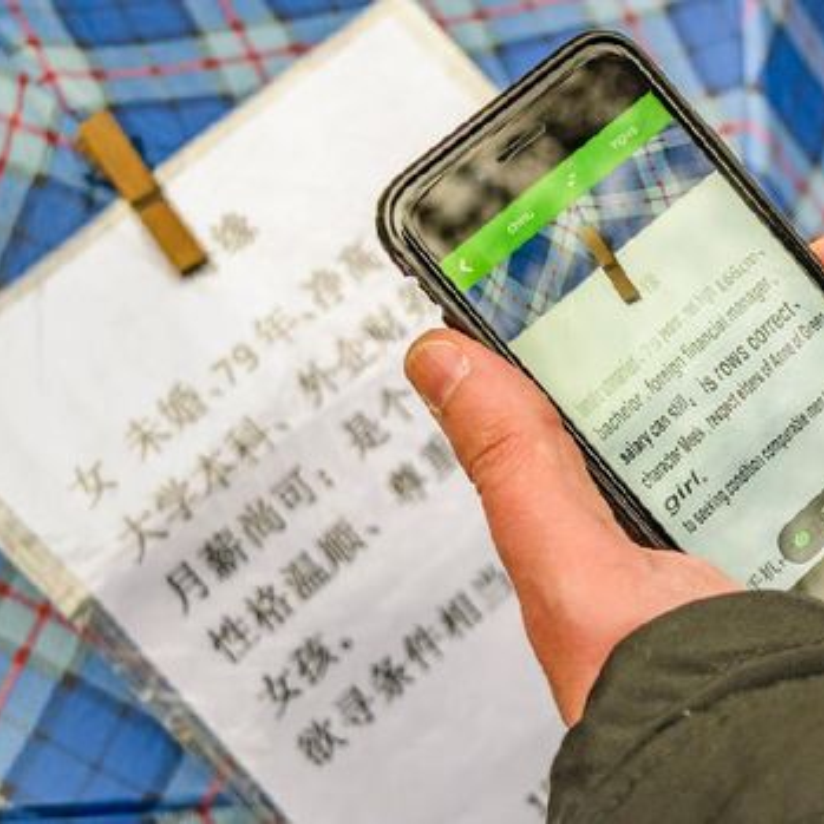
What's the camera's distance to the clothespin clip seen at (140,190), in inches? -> Close to 30.5 in.
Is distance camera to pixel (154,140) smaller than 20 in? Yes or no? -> No.
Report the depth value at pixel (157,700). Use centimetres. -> Roughly 77.2 cm.
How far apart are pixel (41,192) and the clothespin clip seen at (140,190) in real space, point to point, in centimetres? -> Just about 3.4 cm.
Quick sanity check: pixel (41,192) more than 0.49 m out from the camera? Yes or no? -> Yes.
